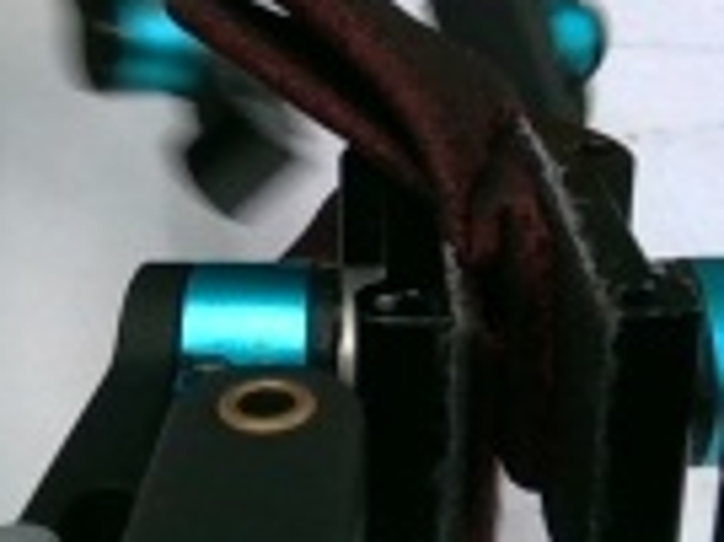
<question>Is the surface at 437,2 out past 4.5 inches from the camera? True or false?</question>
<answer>true</answer>
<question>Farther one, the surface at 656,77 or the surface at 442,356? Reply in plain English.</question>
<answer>The surface at 656,77 is further.</answer>
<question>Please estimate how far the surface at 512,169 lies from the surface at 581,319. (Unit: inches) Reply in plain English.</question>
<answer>They're about 0.7 inches apart.</answer>
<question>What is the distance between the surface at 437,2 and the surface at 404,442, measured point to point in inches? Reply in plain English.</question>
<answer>They're about 5.4 inches apart.</answer>
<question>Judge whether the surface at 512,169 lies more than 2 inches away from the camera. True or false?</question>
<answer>true</answer>
